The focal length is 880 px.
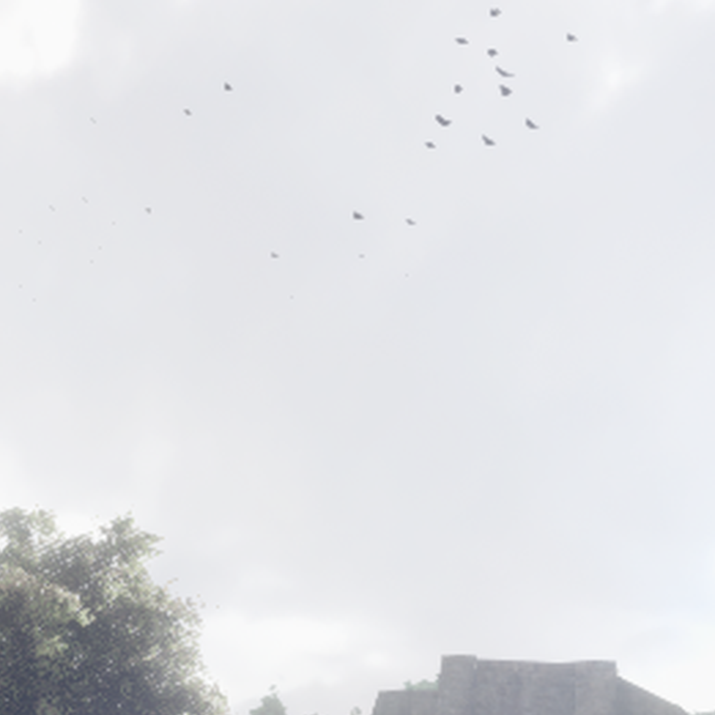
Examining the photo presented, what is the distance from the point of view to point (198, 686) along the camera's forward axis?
1086 inches

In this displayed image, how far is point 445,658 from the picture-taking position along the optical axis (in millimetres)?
33557

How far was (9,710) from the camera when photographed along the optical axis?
22.4 metres

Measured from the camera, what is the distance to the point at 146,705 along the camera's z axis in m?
27.3

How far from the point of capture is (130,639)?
2581cm

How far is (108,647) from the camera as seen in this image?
81.1ft
